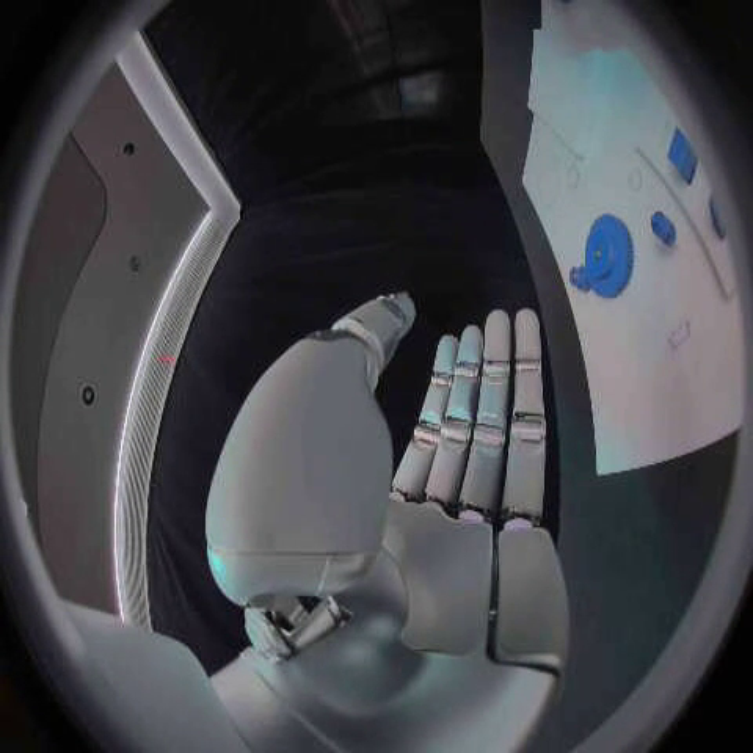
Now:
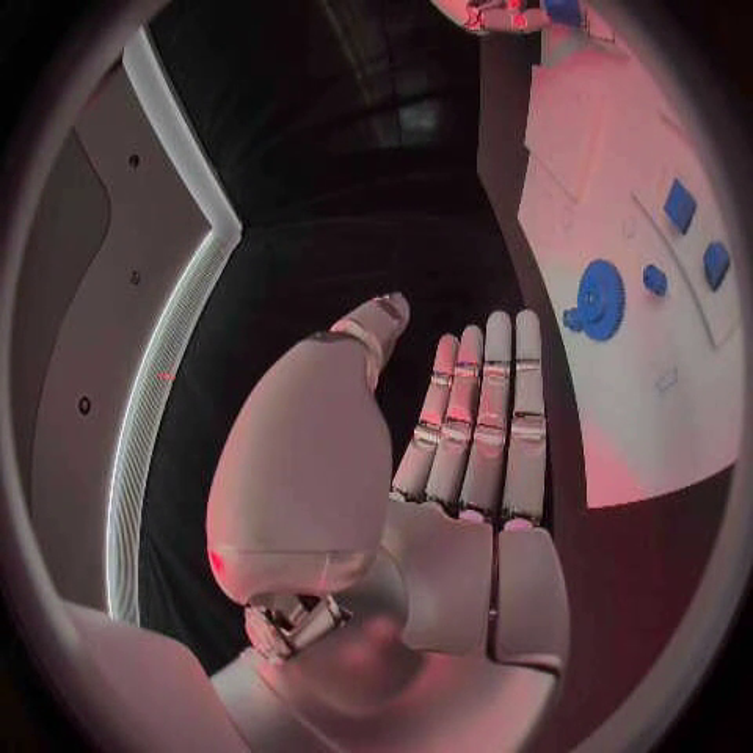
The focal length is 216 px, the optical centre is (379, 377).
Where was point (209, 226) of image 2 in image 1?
[207, 208]
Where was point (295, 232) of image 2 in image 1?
[295, 209]
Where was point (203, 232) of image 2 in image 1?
[201, 215]
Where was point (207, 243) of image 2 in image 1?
[206, 225]
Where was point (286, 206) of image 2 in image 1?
[285, 183]
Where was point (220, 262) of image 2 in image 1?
[219, 243]
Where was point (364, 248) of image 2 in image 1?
[365, 221]
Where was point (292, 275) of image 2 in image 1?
[293, 251]
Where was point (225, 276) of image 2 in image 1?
[225, 258]
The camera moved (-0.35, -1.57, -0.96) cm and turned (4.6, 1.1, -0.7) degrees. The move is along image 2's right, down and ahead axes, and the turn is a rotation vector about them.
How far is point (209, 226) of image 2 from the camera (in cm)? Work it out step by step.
Match in image 1: (207, 208)
Lens distortion: too large to triangulate
Estimated depth ≈ 102.1 cm
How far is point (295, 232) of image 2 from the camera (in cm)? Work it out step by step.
Match in image 1: (295, 209)
Lens distortion: too large to triangulate
Estimated depth ≈ 111.3 cm
